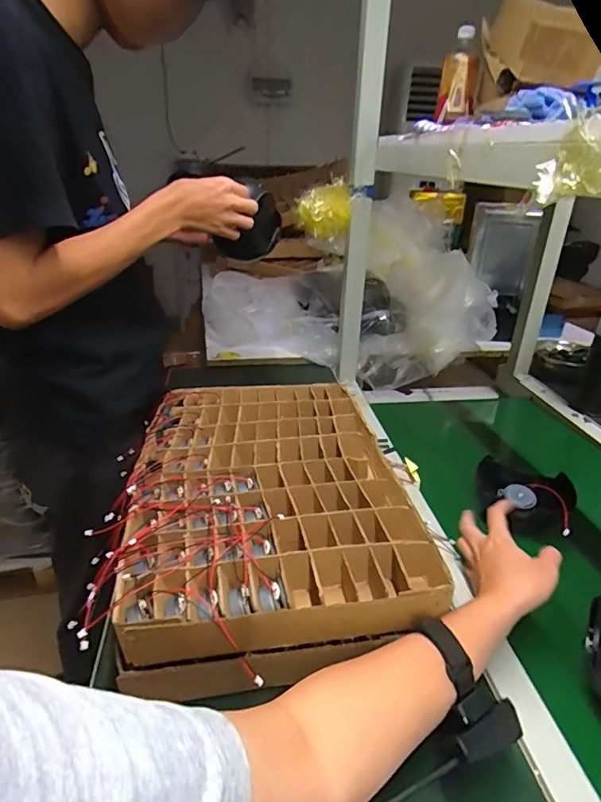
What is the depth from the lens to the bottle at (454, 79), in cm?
87.1
